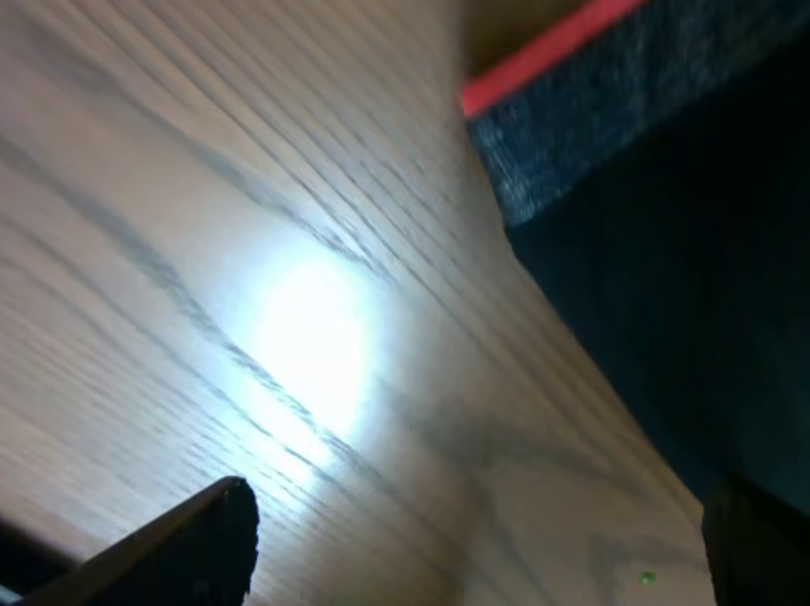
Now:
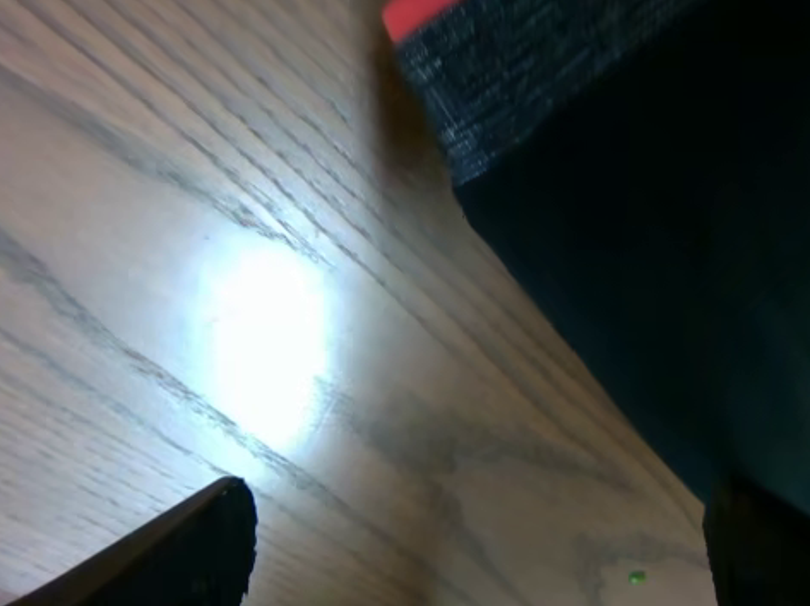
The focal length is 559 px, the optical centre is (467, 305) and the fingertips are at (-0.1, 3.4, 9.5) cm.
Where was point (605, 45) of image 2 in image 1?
[631, 121]
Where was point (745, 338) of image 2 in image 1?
[747, 365]
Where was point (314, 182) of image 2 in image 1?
[393, 218]
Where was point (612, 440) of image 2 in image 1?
[627, 449]
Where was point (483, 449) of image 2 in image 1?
[516, 450]
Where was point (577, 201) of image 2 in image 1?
[605, 243]
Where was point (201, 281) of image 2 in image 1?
[294, 292]
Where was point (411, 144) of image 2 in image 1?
[475, 192]
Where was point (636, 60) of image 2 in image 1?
[657, 133]
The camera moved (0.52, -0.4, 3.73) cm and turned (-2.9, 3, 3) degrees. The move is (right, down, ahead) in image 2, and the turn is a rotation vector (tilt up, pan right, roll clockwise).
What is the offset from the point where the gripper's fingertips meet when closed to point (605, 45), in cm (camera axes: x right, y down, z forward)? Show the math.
Match in image 1: (631, 121)
Lens distortion: small
Corrected for the turn = (631, 121) rotated by (2.9, -3, -3) degrees = (592, 84)
Parallax in y = 84 − 45 = 39 px
Pixels from centre = 84 − 305 = -221 px
Depth = (focal length × move down − pixels from centre × move ahead) / parallax = (559 × (-0.4) − (-221) × 3.73) / 39 = (-223.6 − (-824.33)) / 39 = 600.73 / 39 = 15.4 cm
Right of the camera = (x − centre x) × depth / focal length = (605 − 467) × 15.4 / 559 = 3.8 cm
Down from the camera = (y − centre y) × depth / focal length = (45 − 305) × 15.4 / 559 = -7.2 cm
Offset = (right, down, depth) − fingertips = (3.8, -7.2, 15.4) − (-0.1, 3.4, 9.5) = (3.9, -10.6, 5.9) cm
Would closing now pinch that exact spot? no
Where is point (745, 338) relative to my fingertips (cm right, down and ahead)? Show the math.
Match in image 1: (747, 365)
Lens distortion: small
Corrected for the turn = (747, 365) rotated by (2.9, -3, -3) degrees = (712, 322)
Parallax in x = 712 − 745 = -33 px
Pixels from centre = 712 − 467 = 245 px
Depth = (focal length × move right − pixels from centre × move ahead) / parallax = (559 × 0.52 − 245 × 3.73) / (-33) = (290.68 − 913.85) / (-33) = -623.17 / (-33) = 18.9 cm
Right of the camera = (x − centre x) × depth / focal length = (745 − 467) × 18.9 / 559 = 9.4 cm
Down from the camera = (y − centre y) × depth / focal length = (338 − 305) × 18.9 / 559 = 1.1 cm
Offset = (right, down, depth) − fingertips = (9.4, 1.1, 18.9) − (-0.1, 3.4, 9.5) = (9.5, -2.3, 9.4) cm
Would closing now pinch that exact spot? no
